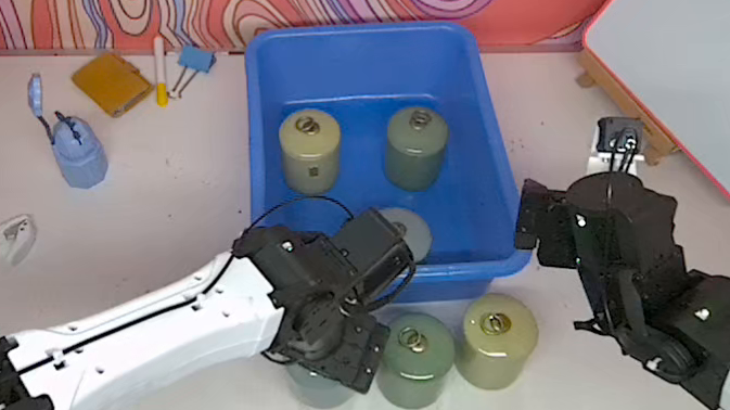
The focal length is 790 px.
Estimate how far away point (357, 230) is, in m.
0.652
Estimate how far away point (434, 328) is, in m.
0.852
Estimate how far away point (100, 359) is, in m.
0.472
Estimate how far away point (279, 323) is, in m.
0.558
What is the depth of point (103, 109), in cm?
115.1
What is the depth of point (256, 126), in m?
0.982
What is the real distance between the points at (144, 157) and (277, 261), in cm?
57.0
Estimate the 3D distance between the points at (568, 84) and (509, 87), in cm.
9.3
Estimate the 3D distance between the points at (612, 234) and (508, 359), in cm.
31.8
